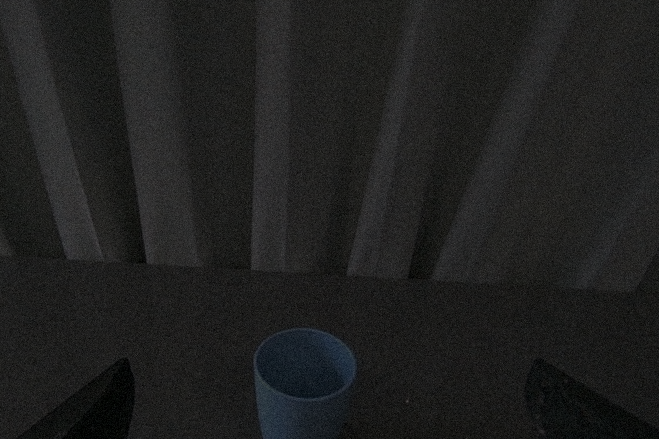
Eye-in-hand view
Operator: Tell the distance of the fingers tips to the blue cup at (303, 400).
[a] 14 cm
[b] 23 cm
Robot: [b] 23 cm
